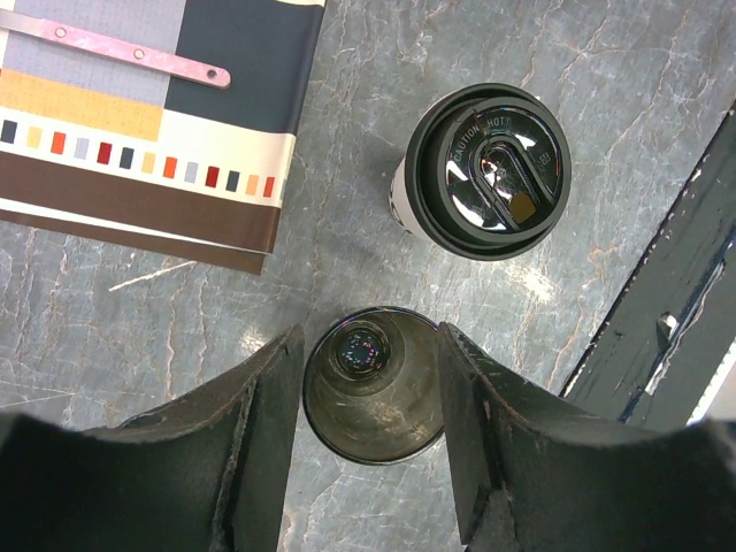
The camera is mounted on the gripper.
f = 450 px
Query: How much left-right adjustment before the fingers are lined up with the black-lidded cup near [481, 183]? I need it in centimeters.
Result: right: 5.3 centimeters
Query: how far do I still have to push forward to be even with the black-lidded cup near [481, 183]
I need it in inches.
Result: 3.6 inches
